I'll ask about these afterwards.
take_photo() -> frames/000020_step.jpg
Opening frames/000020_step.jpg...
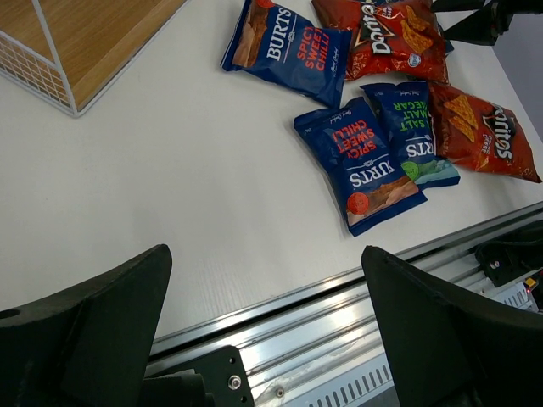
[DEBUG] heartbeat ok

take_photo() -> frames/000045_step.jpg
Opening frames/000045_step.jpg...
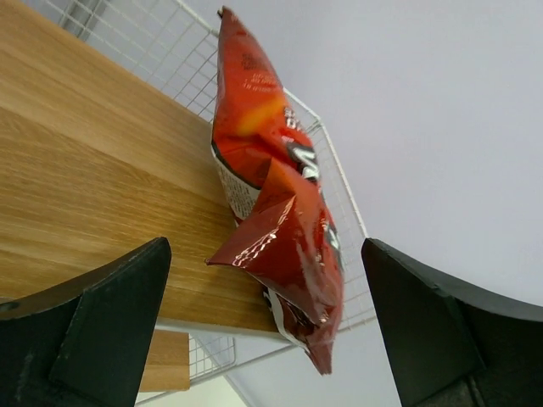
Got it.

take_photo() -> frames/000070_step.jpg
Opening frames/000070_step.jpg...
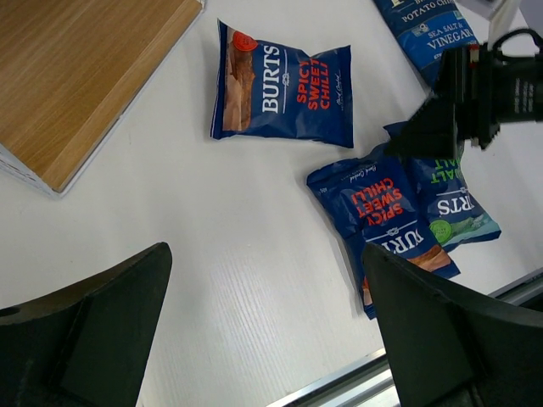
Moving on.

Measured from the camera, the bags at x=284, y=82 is 38 centimetres away.
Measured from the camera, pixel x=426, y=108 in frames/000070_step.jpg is 32 centimetres away.
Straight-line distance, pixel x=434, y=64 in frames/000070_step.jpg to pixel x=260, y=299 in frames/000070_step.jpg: 44 centimetres.
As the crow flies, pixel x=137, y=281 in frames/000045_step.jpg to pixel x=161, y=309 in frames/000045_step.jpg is 7 centimetres.
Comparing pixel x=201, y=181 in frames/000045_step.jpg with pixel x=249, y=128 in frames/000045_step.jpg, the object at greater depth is pixel x=201, y=181 in frames/000045_step.jpg.
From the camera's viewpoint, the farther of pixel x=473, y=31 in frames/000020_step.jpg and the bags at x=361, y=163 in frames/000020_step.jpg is pixel x=473, y=31 in frames/000020_step.jpg.
